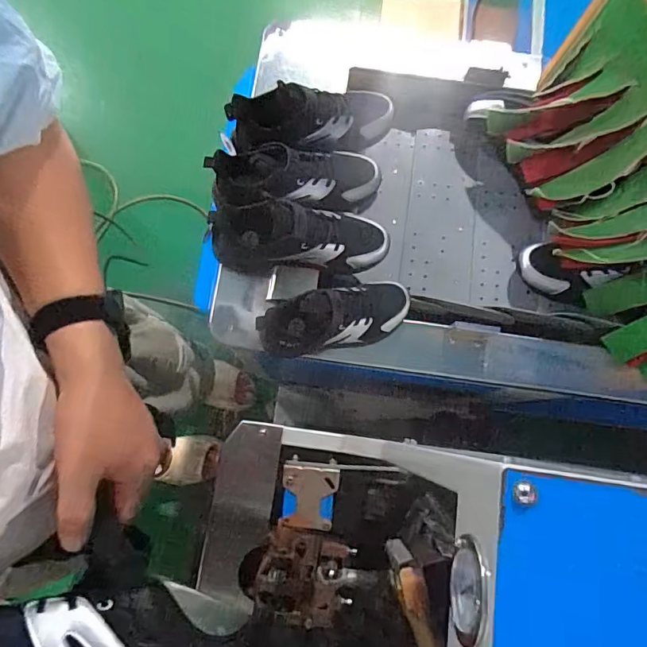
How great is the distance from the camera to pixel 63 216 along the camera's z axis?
1.297 ft

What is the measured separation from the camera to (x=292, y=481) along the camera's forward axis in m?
0.50

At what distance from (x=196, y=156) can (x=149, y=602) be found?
202.6cm

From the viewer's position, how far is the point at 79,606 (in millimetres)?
385

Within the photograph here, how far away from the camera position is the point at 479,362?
763 millimetres

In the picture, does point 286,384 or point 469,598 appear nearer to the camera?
point 469,598

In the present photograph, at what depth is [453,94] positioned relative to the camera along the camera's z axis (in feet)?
2.96

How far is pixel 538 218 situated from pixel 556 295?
138mm

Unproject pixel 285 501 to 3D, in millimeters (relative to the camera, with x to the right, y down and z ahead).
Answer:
(-39, 184, 497)

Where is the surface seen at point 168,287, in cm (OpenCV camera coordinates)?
(-51.1, -12.0, 159.3)

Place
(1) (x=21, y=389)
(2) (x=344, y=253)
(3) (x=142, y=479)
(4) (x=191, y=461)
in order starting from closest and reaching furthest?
1. (1) (x=21, y=389)
2. (3) (x=142, y=479)
3. (2) (x=344, y=253)
4. (4) (x=191, y=461)

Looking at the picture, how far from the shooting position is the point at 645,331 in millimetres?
735

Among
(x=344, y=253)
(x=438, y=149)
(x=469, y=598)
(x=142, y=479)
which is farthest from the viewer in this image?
(x=438, y=149)

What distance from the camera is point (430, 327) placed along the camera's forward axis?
30.66 inches

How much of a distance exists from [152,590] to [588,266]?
2.422ft

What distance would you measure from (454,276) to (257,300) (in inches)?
13.58

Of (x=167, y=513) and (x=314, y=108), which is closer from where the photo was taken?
(x=314, y=108)

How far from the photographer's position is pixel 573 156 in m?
0.77

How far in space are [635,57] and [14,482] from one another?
88.3cm

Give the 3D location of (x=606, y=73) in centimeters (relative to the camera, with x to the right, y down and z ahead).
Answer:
(42.0, -37.1, 71.4)

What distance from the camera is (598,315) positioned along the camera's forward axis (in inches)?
30.77

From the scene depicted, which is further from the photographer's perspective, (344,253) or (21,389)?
(344,253)

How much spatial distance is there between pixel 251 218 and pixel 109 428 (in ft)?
1.42
